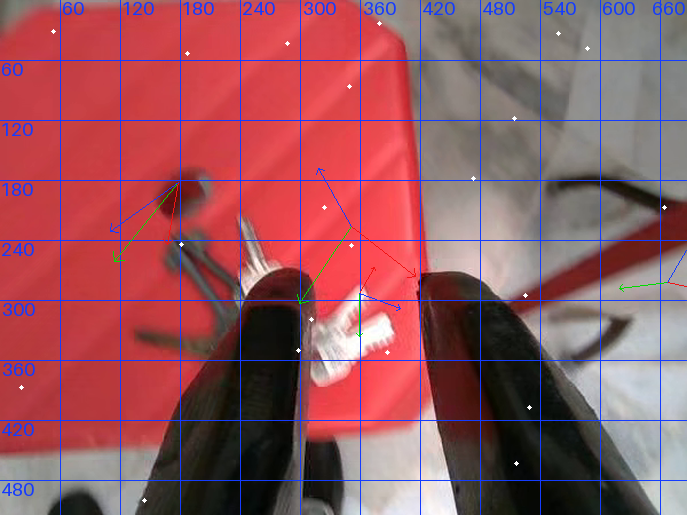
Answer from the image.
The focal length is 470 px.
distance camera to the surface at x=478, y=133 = 74.1cm
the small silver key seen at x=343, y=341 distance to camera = 24.4cm
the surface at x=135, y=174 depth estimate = 26.4cm
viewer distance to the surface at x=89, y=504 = 63.1cm
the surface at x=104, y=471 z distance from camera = 64.5cm
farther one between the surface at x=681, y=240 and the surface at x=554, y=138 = the surface at x=554, y=138
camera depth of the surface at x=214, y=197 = 26.0cm
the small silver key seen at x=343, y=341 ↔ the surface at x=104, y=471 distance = 58.2cm
